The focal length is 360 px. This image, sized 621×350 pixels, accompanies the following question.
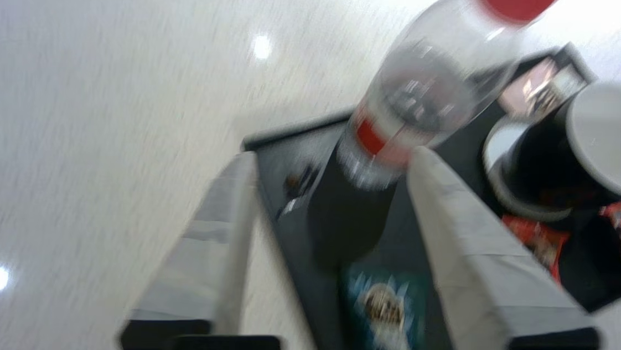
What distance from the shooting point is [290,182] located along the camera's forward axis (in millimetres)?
318

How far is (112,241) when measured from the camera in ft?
0.926

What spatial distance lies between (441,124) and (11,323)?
0.326m

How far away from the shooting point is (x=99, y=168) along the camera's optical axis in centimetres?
30.0

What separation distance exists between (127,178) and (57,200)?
0.056 metres

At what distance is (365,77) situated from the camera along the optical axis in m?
0.374

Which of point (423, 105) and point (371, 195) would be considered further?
point (371, 195)

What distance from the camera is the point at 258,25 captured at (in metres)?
0.373

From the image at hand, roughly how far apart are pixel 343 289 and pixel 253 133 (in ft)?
0.519

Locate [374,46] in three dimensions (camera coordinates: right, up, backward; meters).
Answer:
(0.067, 0.136, -0.389)

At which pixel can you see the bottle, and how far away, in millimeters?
(428, 83), 197 millimeters

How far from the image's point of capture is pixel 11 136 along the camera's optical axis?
29.6 cm

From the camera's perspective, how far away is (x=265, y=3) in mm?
384

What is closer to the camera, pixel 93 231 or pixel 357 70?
pixel 93 231

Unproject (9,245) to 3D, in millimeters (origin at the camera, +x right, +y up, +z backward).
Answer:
(-233, -54, -269)

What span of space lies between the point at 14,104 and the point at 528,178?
0.442 m

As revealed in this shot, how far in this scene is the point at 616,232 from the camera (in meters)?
0.343

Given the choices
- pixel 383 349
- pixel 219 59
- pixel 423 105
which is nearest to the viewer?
pixel 423 105
